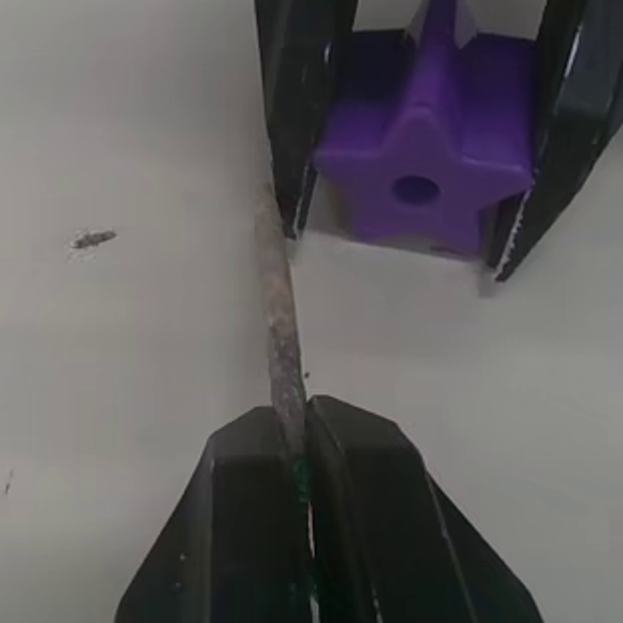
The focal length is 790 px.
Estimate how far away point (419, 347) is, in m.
0.125
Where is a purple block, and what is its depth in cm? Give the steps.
Pixel: (427, 139)
Opposite edges: (403, 238), (468, 17)
Size in the image = √((468 − 403)² + (238 − 17)²) = 230 px
True size ≈ 3.5 cm
Distance from the camera = focal length × true size / size in the image = 790 × 3.5 / 230 = 12.0 cm
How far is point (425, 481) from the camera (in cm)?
7.4
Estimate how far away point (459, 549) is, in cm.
6.8
